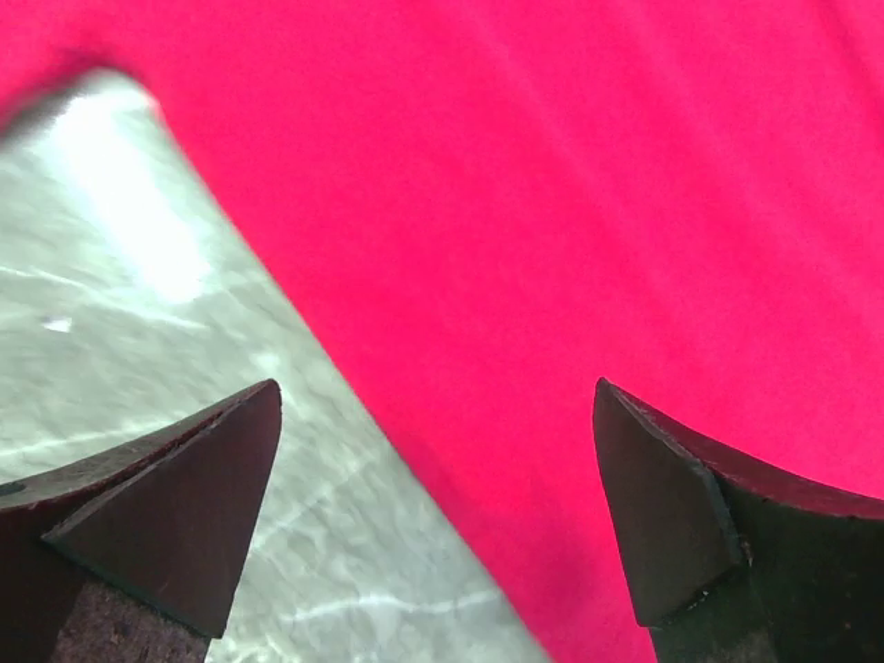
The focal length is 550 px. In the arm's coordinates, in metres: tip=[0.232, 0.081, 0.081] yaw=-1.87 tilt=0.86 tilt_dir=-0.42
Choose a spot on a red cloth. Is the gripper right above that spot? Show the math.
Red cloth: at (514, 200)
Spot straight below the gripper: (418, 368)
Error right in the image: about 0.040 m
Error up in the image: about 0.069 m
Image right, in the arm's axes = (cos(yaw), sin(yaw)) = (cos(-1.87), sin(-1.87)) = (-0.295, -0.956)
Image up, in the arm's axes = (-sin(yaw), cos(yaw)) = (0.956, -0.295)
Move = error right * image right + error up * image up = 0.040 * (-0.295, -0.956) + 0.069 * (0.956, -0.295) = (0.054, -0.059) m
New position = tip + move = (0.232, 0.081) + (0.054, -0.059) = (0.286, 0.022) m
Distance to move = sqrt(0.054^2 + (-0.059)^2) = 0.080 m
Lined up (within 0.02 m)? 0.080 >= 0.02, so no
